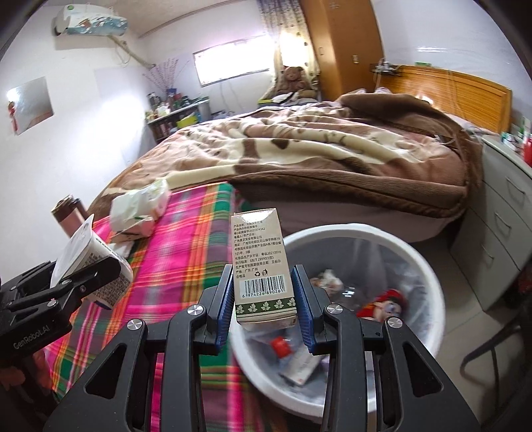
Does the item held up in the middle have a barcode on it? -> Yes, it does.
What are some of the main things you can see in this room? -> Bed, blanket, plaid cloth, white round tub, drawers, teddy bear, boxes
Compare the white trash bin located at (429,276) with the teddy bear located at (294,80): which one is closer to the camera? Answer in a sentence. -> The closer one is the white trash bin.
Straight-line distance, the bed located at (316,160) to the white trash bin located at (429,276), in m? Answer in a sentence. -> The distance is about 0.478 m.
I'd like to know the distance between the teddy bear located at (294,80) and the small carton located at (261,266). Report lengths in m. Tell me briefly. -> approx 2.576 m
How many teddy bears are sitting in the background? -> There is one teddy bear.
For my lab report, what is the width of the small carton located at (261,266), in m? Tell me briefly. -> Around 0.029 m across.
